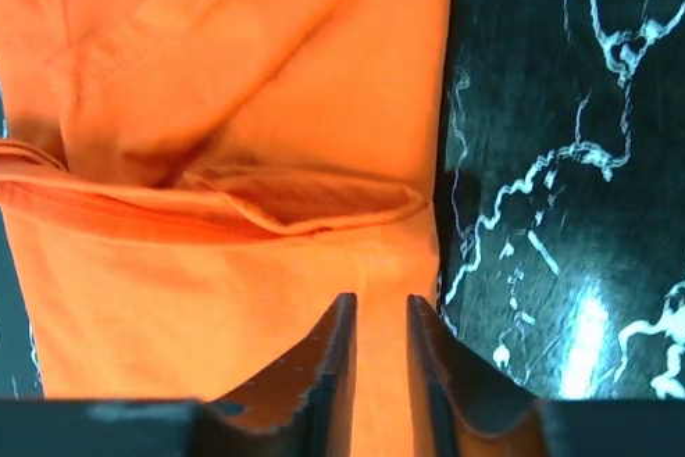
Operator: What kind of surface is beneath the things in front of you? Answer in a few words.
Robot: A dark, glossy, marble-look surface
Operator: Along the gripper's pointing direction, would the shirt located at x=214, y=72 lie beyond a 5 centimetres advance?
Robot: Yes
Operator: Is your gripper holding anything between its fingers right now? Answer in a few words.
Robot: No, its fingers are open
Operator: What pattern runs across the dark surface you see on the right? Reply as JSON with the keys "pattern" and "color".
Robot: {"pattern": "irregular marble-like veins", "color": "white"}
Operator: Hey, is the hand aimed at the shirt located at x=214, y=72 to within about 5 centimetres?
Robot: No
